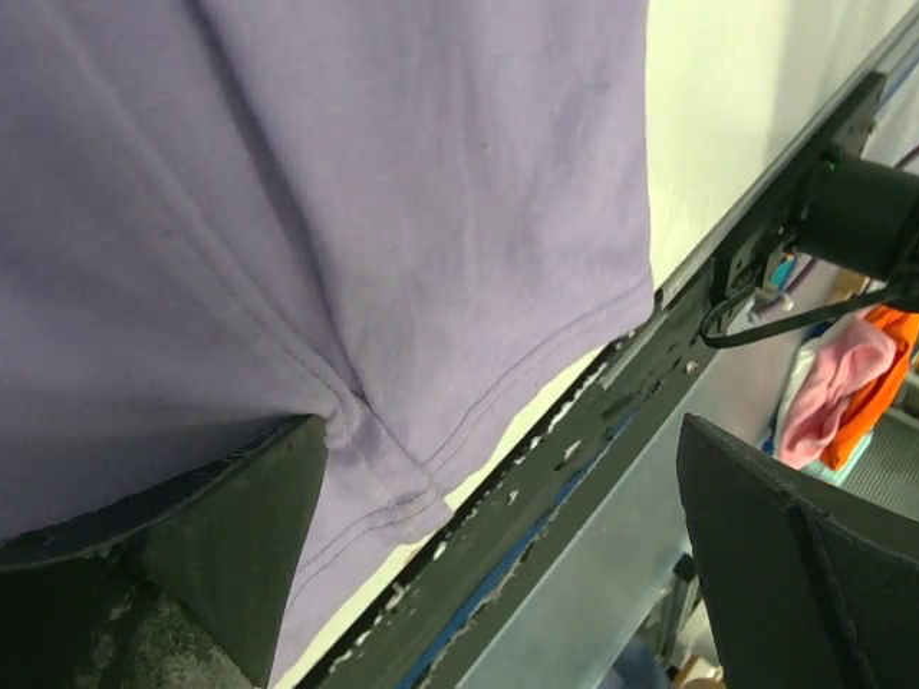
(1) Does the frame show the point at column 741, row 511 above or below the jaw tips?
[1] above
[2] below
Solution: 2
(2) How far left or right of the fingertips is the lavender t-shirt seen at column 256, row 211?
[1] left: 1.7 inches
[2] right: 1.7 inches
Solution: 1
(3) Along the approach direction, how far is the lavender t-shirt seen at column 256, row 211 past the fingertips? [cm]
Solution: 1.0 centimeters.
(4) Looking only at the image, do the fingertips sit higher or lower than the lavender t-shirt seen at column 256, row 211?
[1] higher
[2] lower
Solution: 2
